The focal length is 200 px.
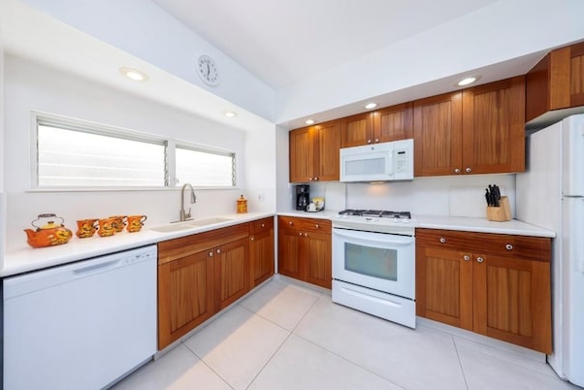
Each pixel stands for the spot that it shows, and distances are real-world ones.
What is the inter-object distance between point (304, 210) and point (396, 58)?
199 centimetres

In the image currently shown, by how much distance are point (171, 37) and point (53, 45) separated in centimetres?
69

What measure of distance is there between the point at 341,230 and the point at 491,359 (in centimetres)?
138

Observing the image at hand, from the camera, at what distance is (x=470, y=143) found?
185cm

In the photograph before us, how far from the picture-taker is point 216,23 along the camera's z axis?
1588 mm

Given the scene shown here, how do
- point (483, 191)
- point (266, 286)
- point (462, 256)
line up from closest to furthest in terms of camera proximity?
point (462, 256) < point (483, 191) < point (266, 286)

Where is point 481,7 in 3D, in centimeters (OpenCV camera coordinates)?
(142, -141, 154)

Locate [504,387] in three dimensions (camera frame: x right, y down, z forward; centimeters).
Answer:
(131, 119, 129)

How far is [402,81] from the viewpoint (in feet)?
6.07

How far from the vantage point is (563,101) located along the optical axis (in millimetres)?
1360

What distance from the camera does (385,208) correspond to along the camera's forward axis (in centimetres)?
252

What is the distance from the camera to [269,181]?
109 inches

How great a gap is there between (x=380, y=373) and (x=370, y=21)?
2632mm

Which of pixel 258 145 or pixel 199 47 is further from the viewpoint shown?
pixel 258 145

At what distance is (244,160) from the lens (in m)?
3.03

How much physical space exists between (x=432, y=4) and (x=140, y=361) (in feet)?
10.7

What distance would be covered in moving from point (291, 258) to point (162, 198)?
1644mm

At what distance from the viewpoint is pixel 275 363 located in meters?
1.44

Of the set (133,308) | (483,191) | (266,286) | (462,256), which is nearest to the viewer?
(133,308)

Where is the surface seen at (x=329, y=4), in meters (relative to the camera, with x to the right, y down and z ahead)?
(0.27, -1.42, 1.49)

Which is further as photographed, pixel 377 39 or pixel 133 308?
pixel 377 39

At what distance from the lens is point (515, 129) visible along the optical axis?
1.70m

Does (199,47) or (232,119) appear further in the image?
(232,119)
